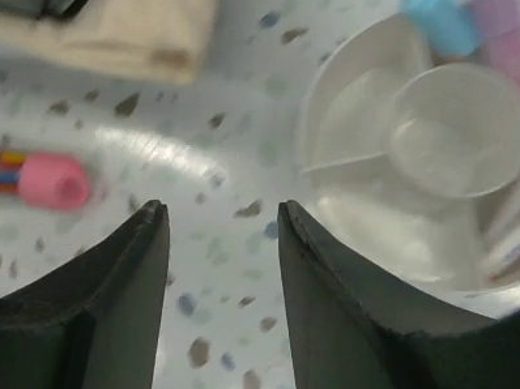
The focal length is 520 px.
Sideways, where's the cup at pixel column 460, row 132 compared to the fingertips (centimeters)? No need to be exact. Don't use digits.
Twelve centimetres to the right

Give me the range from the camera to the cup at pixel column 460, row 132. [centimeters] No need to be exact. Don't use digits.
Twenty-five centimetres

